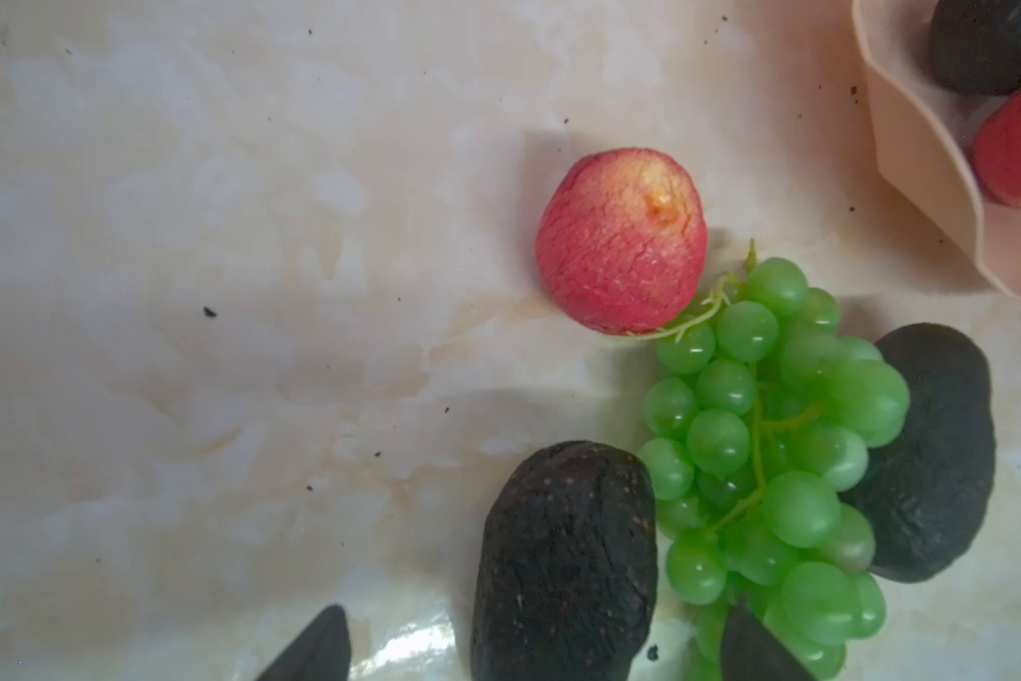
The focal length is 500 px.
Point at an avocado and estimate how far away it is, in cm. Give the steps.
Pixel: (566, 581)
Endpoints: (475, 599), (649, 624)
Apparent size = √((649 - 475)² + (624 - 599)²) = 176 px
Real size ≈ 4.7 cm
Depth = focal length × real size / apparent size = 500 × 4.7 / 176 = 13.4 cm
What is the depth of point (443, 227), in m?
0.170
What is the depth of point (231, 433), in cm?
14.8
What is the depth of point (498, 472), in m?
0.169
